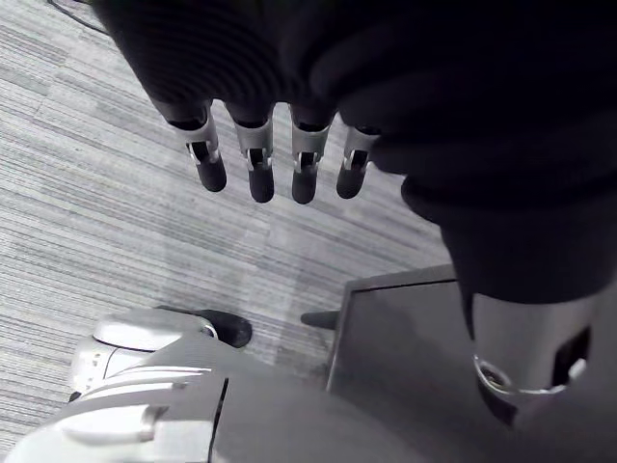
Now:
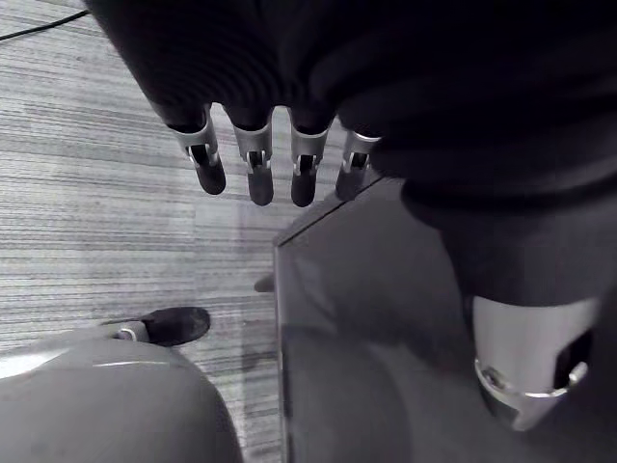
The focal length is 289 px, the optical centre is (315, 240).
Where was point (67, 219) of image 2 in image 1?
[163, 205]
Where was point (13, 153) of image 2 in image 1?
[140, 137]
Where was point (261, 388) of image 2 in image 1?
hidden
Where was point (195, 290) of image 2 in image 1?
[247, 302]
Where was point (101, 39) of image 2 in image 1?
hidden
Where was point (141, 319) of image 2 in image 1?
[196, 314]
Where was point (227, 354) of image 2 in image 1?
hidden
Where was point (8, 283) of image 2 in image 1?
[96, 245]
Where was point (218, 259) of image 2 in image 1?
[275, 280]
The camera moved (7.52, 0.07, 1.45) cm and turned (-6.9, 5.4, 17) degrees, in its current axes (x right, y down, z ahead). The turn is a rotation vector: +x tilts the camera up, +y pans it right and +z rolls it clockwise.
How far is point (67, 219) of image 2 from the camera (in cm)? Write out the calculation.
Same point in image 1: (163, 205)
Lens distortion: small
With the camera's turn undone = (163, 205) rotated by (6.9, -5.4, -17) degrees = (115, 220)
Parallax in x = 115 − 67 = 48 px
Pixels from centre = 115 − 315 = -200 px
Depth = (focal length × move right − pixels from centre × move ahead) ÷ parallax = (289 × 7.52 − (-200) × 1.45) ÷ 48 = (2173.28 − (-290)) ÷ 48 = 2463.28 ÷ 48 = 51.3 cm
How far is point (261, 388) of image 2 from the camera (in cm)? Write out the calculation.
Same point in image 1: hidden, so can't triangulate
Estimated depth ≈ 58.6 cm
